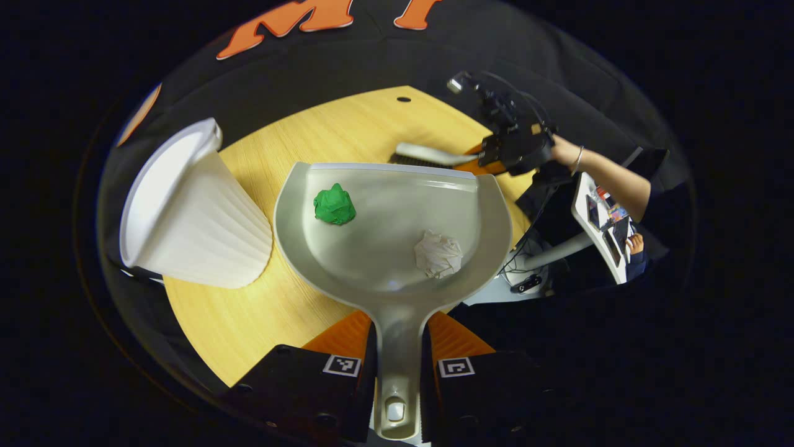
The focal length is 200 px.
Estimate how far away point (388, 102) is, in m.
0.568
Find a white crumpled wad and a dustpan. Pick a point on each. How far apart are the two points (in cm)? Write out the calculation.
White crumpled wad: at (438, 253), depth ≈ 16.0 cm
Dustpan: at (388, 230), depth ≈ 17.2 cm
Gap across the image ≈ 4.8 cm
Depth gap = 17.2 − 16.0 = 1.2 cm
Straight-line distance = √(gap across the image² + depth gap²) = √(4.8² + 1.2²) = 4.9 cm
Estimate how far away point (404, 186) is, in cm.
18.0
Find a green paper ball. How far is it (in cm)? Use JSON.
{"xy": [334, 205], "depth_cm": 15.8}
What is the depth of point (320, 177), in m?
0.177
